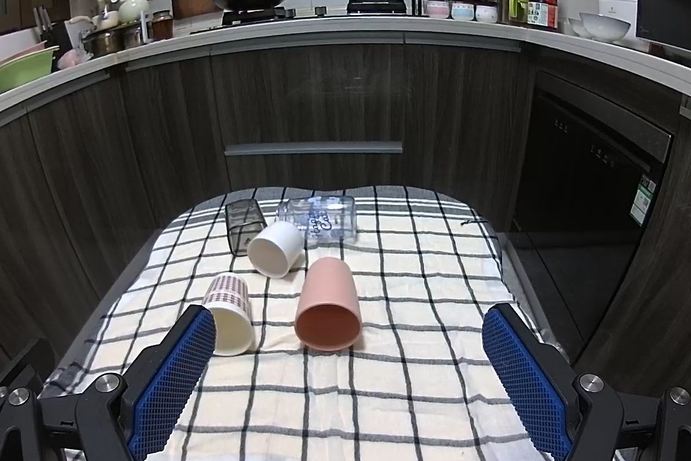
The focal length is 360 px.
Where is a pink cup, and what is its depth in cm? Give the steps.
Position in the image: (327, 304)
Opposite edges: (298, 304), (359, 304)
Size in pixels = 359 - 298 = 61 px
Real size ≈ 6.5 cm
Distance = focal length × real size / size in pixels = 360 × 6.5 / 61 = 38.4 cm
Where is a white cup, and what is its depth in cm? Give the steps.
Position in the image: (277, 249)
Opposite edges: (257, 270), (299, 228)
Size in pixels = √((299 - 257)² + (270 - 228)²) = 59 px
Real size ≈ 8.6 cm
Distance = focal length × real size / size in pixels = 360 × 8.6 / 59 = 52.5 cm
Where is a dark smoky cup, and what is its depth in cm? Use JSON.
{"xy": [243, 224], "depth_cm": 53.6}
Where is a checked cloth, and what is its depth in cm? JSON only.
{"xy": [373, 420], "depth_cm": 31.0}
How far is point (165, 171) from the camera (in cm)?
120.4
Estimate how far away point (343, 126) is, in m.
1.091
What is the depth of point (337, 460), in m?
0.271
